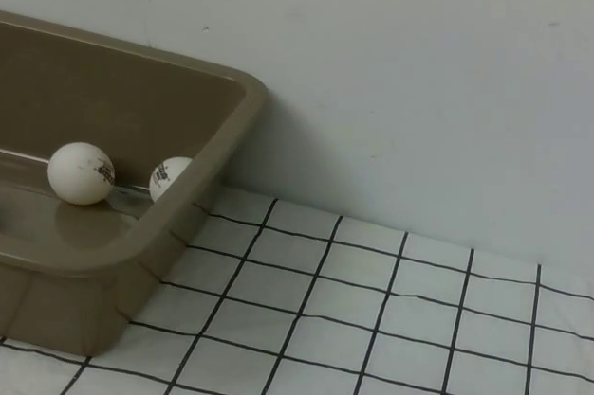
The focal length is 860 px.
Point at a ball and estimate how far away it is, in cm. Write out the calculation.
Position in the image: (80, 164)
Edge pixels: (81, 142), (81, 205)
Span in the image = 205 - 142 = 63 px
Physical span ~ 3.9 cm
Distance = focal length * physical span / span in the image = 860 * 3.9 / 63 = 53.2 cm
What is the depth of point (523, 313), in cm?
55.7
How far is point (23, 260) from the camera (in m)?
0.39
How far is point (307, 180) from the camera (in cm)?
59.7
